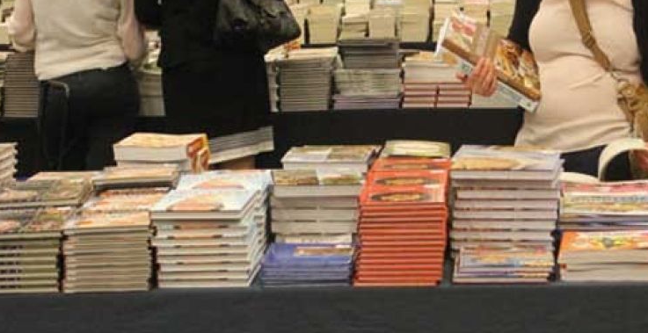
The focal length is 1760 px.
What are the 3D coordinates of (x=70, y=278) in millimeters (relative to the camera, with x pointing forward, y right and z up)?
(3778, -540, -239)

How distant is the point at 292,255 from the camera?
3.78 metres

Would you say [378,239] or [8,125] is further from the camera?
[8,125]

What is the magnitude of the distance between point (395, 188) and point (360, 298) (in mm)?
261

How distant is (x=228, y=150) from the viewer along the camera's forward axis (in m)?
5.56

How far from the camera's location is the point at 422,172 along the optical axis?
393 cm

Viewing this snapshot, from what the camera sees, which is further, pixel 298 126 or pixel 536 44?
pixel 298 126

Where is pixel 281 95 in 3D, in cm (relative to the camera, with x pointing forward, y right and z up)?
(628, -15, 25)

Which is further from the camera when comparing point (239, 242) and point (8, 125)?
point (8, 125)

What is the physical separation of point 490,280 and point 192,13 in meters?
1.96

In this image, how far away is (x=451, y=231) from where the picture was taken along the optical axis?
3782mm

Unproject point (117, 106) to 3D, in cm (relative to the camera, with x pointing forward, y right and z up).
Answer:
(563, -66, 19)

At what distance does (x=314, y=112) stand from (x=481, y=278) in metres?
2.61

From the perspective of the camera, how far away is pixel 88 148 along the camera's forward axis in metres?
5.80

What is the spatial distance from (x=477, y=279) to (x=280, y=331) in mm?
436

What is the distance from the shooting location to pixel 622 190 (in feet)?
13.0

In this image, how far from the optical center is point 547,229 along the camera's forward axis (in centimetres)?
375

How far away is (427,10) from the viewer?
7.91 metres

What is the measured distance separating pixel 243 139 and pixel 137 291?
1883 millimetres

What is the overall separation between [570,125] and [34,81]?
2678 mm

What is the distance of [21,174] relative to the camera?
6.43m
